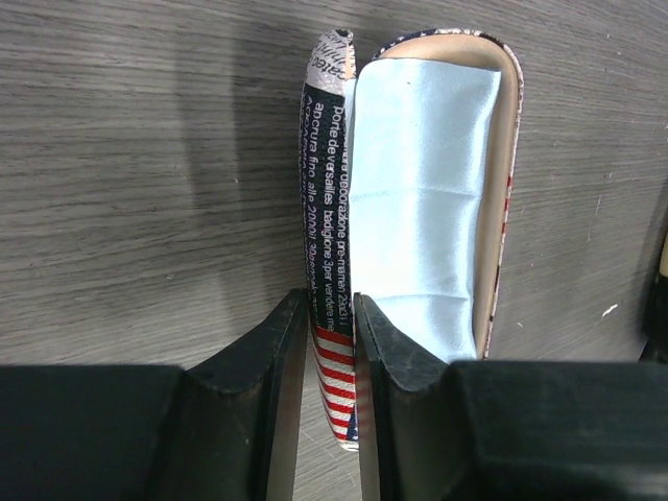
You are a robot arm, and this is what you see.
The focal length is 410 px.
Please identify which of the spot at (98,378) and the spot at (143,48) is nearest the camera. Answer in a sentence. That would be the spot at (98,378).
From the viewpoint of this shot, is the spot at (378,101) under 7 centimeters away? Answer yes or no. No.
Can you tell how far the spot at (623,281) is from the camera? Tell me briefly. Looks like 40.8 centimeters.
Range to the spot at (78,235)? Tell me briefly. Close to 12.8 centimeters.
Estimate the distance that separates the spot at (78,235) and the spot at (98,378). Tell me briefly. Around 11.3 centimeters, point to point.
